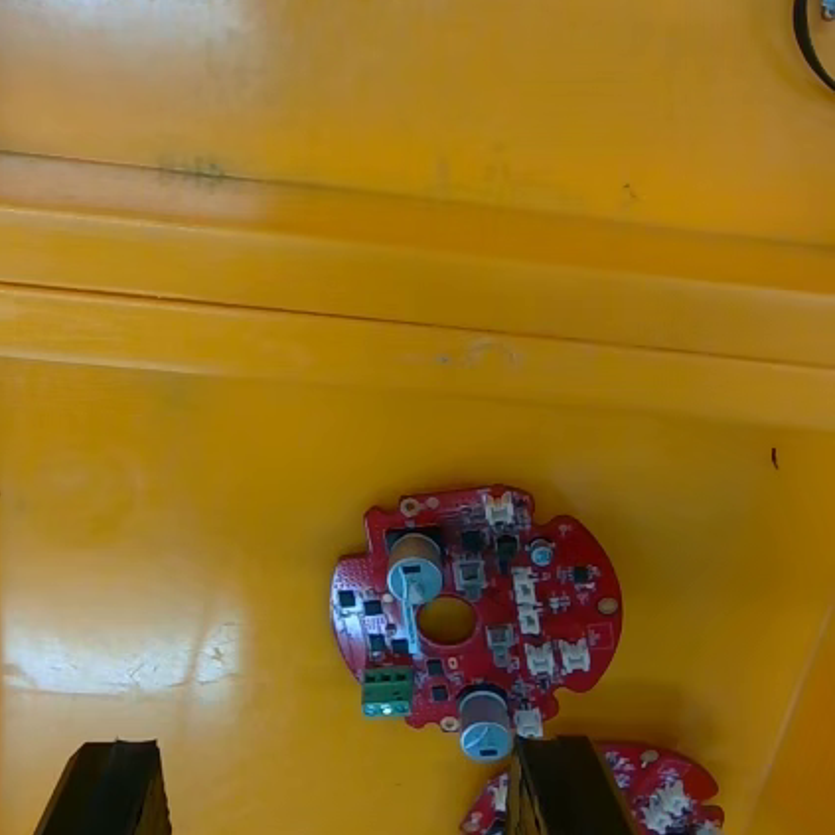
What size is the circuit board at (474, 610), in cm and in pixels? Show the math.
True span ≈ 9.0 cm
Edges: (332, 610), (620, 610)
Span in pixels = 620 - 332 = 288 px
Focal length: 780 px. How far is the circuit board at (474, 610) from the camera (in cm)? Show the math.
Depth = focal length × true span / span in pixels = 780 × 9.0 / 288 = 24.4 cm
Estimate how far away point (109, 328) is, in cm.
15.3
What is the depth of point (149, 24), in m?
0.196
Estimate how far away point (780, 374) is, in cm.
16.4
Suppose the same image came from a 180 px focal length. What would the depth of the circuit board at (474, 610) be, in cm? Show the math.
Depth = focal length × true span / span in pixels = 180 × 9.0 / 288 = 5.6 cm
